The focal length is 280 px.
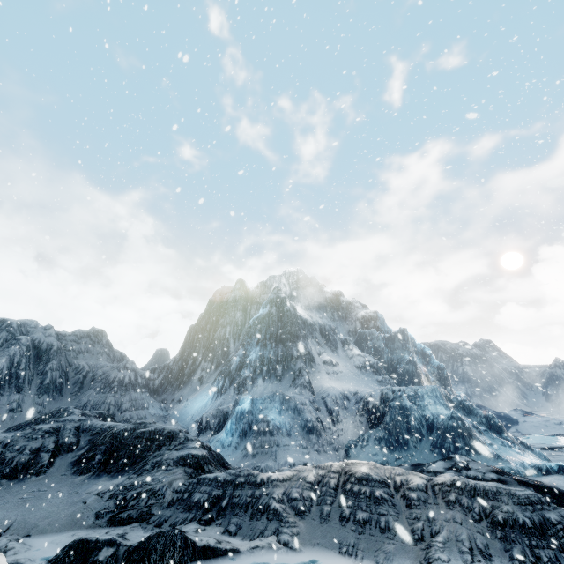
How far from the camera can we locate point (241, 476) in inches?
392

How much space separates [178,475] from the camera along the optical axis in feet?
34.1

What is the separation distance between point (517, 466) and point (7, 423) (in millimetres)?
33993

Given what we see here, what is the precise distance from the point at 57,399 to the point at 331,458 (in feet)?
78.3

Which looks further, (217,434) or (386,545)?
(217,434)

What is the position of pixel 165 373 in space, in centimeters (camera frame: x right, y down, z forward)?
(-1757, 1373, 4244)

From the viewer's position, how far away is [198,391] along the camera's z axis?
36062mm

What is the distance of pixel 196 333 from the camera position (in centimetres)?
4556

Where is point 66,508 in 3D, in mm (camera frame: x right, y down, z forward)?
(-6871, 7208, 8992)

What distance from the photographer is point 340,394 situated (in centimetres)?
2556

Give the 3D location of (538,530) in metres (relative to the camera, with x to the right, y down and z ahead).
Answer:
(5.78, 5.58, 6.35)

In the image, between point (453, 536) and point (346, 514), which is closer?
point (453, 536)

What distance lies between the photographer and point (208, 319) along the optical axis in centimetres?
4681

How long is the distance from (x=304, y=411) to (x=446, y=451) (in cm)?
936

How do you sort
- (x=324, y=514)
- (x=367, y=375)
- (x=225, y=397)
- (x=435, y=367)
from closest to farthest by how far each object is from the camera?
(x=324, y=514) → (x=225, y=397) → (x=367, y=375) → (x=435, y=367)

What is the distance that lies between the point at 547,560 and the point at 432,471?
9421mm

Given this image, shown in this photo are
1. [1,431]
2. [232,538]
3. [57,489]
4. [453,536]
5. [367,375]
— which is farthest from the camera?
[367,375]

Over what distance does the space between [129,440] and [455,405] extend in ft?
74.2

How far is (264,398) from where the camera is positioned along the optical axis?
21.9 meters

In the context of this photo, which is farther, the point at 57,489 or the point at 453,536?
the point at 57,489

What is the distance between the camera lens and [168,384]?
40375 mm

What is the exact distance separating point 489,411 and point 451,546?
69.8m

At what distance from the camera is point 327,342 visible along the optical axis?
3928 cm
